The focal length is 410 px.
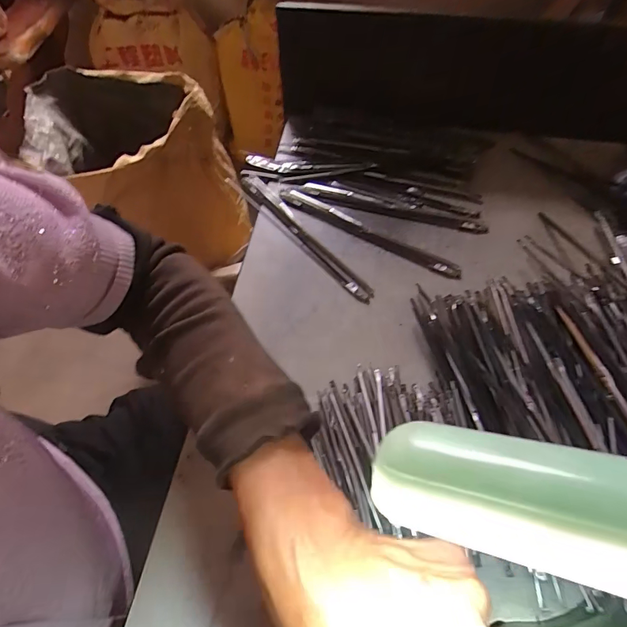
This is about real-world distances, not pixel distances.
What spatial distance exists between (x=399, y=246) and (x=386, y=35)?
0.689 feet

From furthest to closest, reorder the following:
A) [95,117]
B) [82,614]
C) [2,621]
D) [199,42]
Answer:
[199,42] > [95,117] > [82,614] > [2,621]

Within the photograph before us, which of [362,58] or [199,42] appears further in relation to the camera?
[199,42]

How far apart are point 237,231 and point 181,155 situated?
172 millimetres

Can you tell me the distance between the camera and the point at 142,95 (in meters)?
0.727

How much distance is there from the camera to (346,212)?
1.328 ft

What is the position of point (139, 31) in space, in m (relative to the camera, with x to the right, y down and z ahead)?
(-0.484, -0.786, 1.138)

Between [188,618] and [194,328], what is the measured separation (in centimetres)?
18.2

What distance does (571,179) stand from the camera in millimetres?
402

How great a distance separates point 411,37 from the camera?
400mm

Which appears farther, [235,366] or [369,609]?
[235,366]

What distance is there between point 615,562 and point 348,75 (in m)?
0.480

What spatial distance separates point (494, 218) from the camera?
39.3 centimetres

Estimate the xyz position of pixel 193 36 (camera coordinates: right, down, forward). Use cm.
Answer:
(-34.5, -80.0, 117.7)

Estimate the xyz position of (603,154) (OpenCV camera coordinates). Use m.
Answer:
(0.288, -0.158, 0.406)

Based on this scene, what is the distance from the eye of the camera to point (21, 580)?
0.628ft

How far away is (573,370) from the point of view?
0.279 m

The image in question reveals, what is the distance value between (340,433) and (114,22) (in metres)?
1.320

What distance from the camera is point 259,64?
117.9 cm

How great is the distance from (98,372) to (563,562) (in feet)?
3.988

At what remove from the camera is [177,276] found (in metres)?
0.248

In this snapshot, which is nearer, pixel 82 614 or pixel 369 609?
pixel 369 609

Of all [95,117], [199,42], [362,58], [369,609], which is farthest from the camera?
[199,42]
